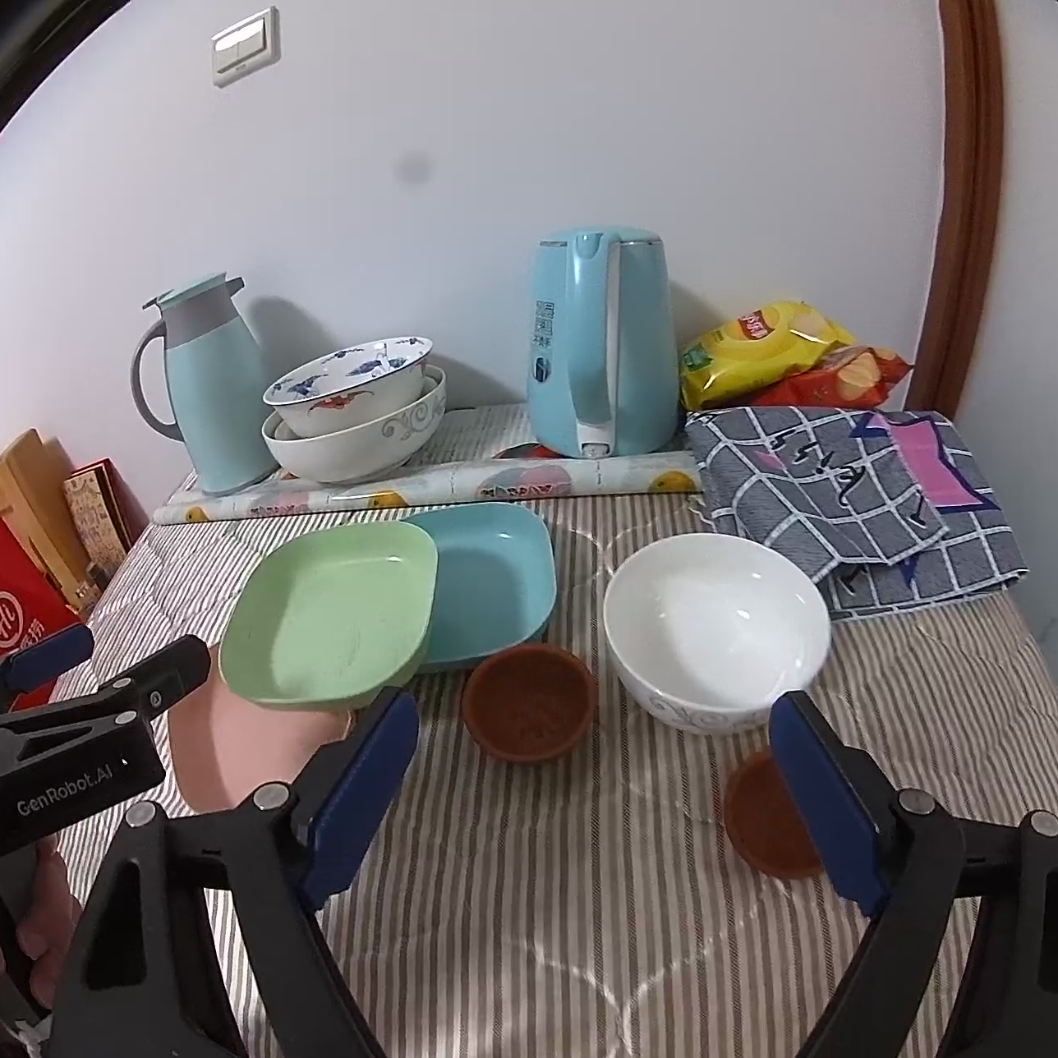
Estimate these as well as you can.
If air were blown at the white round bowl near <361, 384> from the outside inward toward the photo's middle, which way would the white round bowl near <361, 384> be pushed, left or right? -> right
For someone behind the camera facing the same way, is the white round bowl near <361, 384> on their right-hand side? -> no
